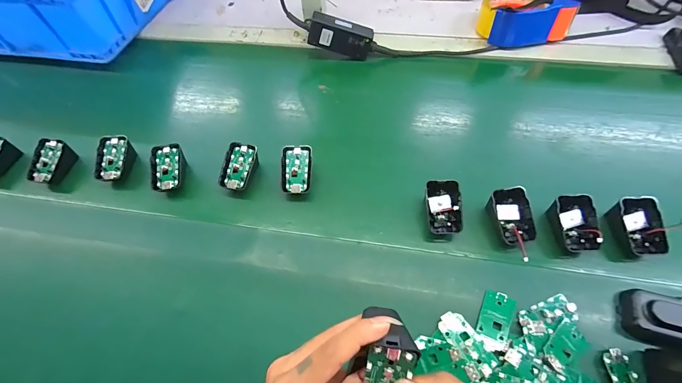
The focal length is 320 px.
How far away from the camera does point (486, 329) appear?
0.348 meters

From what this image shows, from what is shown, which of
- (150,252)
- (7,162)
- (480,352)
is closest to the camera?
(480,352)

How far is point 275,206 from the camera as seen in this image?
462 mm

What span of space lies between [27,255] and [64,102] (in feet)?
1.602

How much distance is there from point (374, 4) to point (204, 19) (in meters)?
0.388

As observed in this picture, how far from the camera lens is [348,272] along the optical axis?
0.391m

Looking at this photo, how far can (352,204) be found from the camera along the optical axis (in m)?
0.461

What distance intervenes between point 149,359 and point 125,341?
1.41 inches

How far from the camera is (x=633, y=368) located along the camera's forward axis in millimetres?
334

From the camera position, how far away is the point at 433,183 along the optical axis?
1.367 feet

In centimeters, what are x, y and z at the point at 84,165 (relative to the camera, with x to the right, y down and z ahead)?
(-41.8, -4.2, 50.8)

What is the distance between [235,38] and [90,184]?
400 mm

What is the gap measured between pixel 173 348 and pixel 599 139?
654mm

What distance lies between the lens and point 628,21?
642mm

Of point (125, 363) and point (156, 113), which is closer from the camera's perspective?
point (125, 363)

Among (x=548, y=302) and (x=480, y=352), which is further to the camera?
(x=548, y=302)

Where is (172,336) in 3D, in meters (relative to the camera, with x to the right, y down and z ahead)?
(-0.193, 0.166, 0.359)

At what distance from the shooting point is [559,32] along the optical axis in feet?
1.947

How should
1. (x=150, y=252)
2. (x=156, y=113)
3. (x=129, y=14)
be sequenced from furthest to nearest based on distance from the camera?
(x=156, y=113)
(x=129, y=14)
(x=150, y=252)

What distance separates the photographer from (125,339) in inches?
13.91

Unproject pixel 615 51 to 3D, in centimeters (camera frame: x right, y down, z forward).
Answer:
(51.7, -26.4, 61.3)

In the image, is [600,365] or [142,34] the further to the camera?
[142,34]

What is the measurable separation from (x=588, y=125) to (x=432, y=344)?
0.436 meters
